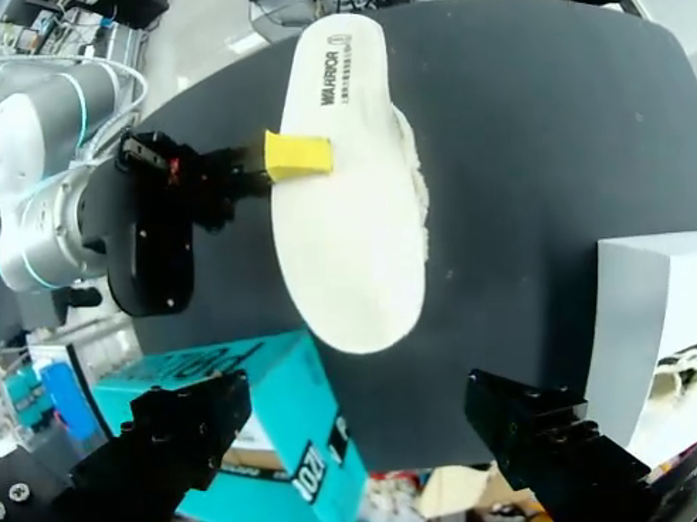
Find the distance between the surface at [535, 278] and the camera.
Close to 311 mm.
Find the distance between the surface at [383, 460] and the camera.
Close to 397 mm.
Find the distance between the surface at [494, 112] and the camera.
Close to 294 mm.
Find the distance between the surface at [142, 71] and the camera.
Close to 1262 mm.
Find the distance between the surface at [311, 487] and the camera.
Close to 261 mm.
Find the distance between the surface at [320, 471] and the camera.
Close to 289 mm.
